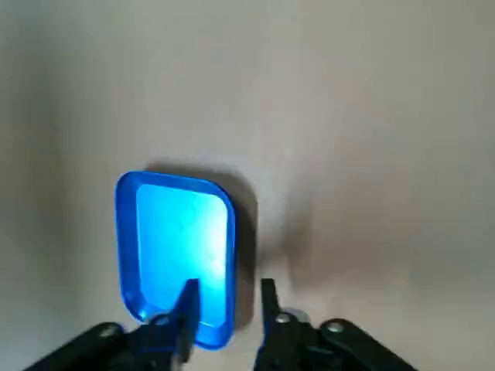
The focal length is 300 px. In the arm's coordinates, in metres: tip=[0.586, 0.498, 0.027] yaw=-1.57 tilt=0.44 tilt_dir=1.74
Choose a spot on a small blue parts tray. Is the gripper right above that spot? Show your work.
Small blue parts tray: pixel (175, 220)
Where the gripper would land: (249, 273)
Error right in the image ≈ -0.045 m
Error up in the image ≈ 0.029 m
Image right, in the arm's axes = (cos(yaw), sin(yaw)) = (cos(-1.57), sin(-1.57)) = (0.001, -1.000)
Image up, in the arm's axes = (-sin(yaw), cos(yaw)) = (1.000, 0.001)
Move = error right × image right + error up × image up = -0.045 × (0.001, -1.000) + 0.029 × (1.000, 0.001) = (0.029, 0.045) m
Goal = tip + move = (0.586, 0.498) + (0.029, 0.045) = (0.615, 0.543) m
Length of the move = √(0.029² + 0.045²) = 0.054 m
Lined up (within 0.02 m)? 0.054 ≥ 0.02, so no
